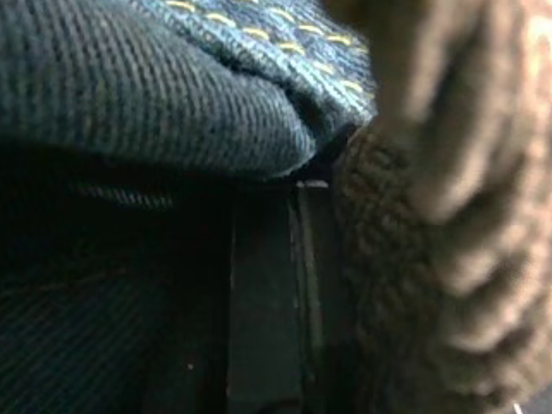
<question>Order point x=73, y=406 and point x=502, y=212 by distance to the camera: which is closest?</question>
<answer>Point x=502, y=212.</answer>
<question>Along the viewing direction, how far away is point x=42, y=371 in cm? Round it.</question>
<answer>7 centimeters.</answer>
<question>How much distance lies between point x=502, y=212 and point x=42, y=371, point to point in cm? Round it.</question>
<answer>5 centimeters.</answer>
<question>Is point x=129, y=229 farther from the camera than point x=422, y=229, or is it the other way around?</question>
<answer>Point x=129, y=229.</answer>
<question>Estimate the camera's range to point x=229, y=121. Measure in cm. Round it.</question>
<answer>7 centimeters.</answer>
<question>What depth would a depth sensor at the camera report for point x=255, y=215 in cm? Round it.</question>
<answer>7 centimeters.</answer>
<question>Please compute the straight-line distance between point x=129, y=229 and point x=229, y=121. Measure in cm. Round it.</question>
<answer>2 centimeters.</answer>
